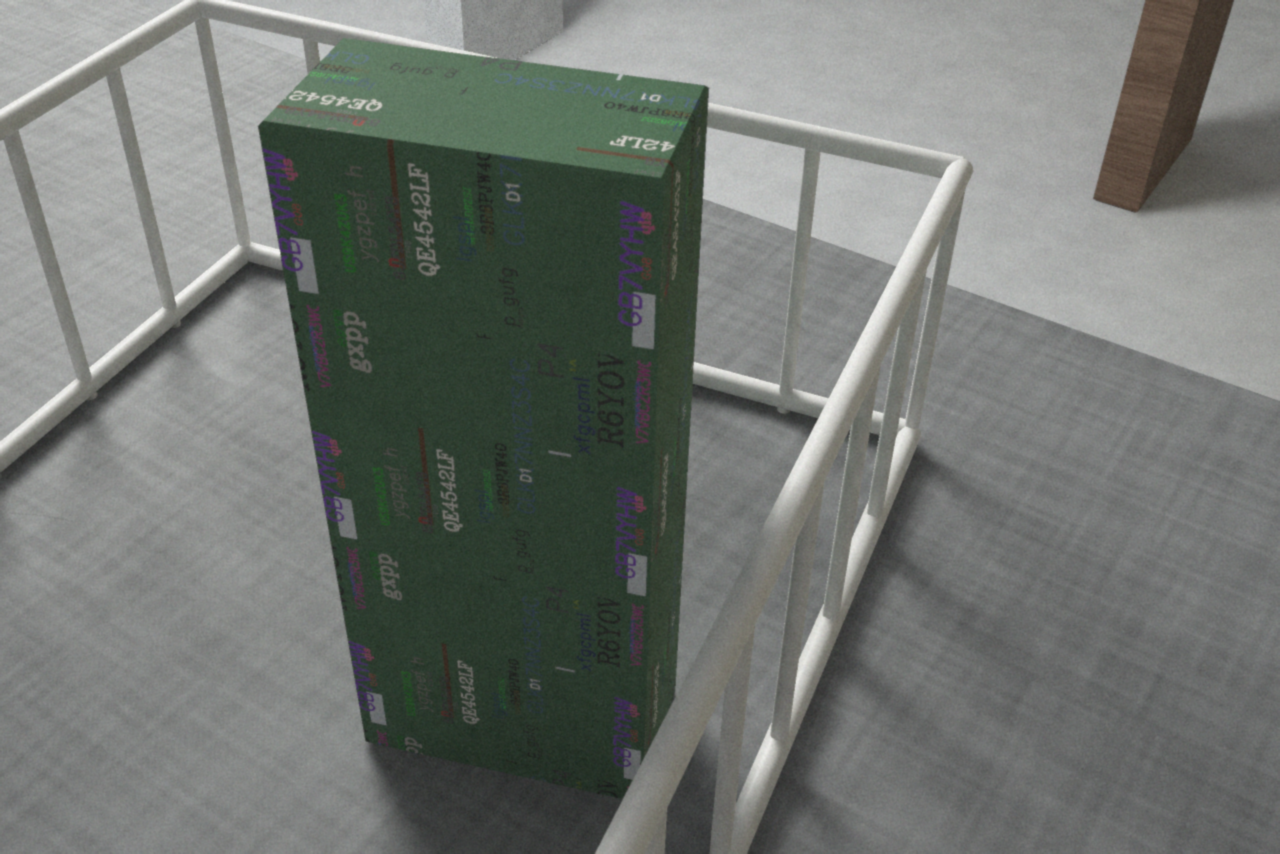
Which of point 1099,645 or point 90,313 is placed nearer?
point 1099,645

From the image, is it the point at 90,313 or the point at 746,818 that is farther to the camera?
the point at 90,313

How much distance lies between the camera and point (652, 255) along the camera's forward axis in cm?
25.8

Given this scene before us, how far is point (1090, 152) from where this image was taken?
2.02 metres

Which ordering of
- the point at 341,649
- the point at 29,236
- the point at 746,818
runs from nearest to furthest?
the point at 746,818, the point at 341,649, the point at 29,236

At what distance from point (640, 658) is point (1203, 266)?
5.423 feet

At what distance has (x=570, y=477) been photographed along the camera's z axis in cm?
30.0

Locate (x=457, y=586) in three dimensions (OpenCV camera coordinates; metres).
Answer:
(-0.044, 0.038, 0.332)

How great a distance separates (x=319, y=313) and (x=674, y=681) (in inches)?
6.34

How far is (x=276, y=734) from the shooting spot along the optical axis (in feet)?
1.26

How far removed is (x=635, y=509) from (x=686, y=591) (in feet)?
0.44

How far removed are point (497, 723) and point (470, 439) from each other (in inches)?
3.84

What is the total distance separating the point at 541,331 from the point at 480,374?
0.02 metres

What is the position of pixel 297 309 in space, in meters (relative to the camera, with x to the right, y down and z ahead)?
(-0.071, -0.024, 0.288)

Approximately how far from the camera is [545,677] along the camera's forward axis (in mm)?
345

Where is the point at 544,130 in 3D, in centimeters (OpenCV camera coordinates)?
(-1.8, -5.6, 26.1)

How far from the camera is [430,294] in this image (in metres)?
0.28

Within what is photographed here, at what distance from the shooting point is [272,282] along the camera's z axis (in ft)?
1.82

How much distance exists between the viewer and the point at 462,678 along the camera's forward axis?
35.4 centimetres

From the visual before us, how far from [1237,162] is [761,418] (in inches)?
69.25

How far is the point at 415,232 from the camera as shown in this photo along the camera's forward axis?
26.8 cm

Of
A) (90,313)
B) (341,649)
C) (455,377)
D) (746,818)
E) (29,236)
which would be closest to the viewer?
(455,377)

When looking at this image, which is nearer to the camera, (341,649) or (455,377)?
(455,377)
